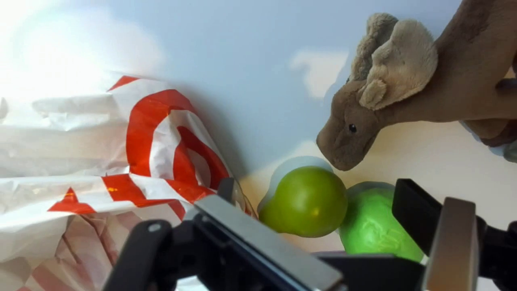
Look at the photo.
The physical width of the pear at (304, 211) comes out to 6.1 centimeters.
